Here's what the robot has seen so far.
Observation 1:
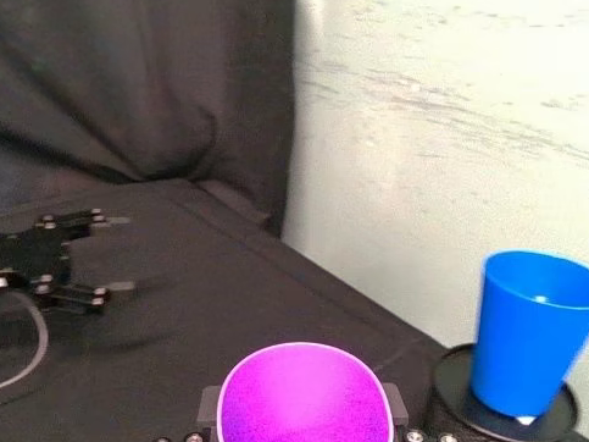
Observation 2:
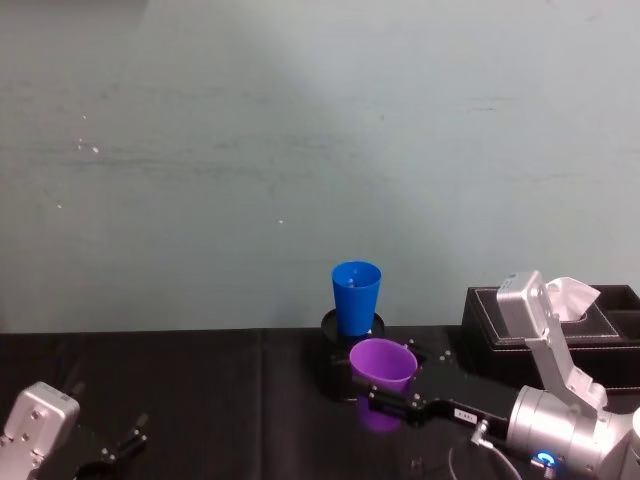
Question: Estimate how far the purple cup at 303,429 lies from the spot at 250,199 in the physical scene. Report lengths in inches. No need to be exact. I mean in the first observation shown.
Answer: 29 inches or so.

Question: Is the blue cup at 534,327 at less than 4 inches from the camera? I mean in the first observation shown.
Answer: nope

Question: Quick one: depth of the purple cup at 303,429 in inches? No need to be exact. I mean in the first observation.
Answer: 7 inches.

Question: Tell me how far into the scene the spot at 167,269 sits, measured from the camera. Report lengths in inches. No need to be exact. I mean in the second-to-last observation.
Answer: It's 23 inches away.

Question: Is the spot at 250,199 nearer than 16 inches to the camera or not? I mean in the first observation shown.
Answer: nope

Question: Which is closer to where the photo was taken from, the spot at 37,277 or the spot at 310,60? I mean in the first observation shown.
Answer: The spot at 37,277.

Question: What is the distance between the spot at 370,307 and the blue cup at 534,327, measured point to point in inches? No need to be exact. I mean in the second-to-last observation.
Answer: Roughly 12 inches.

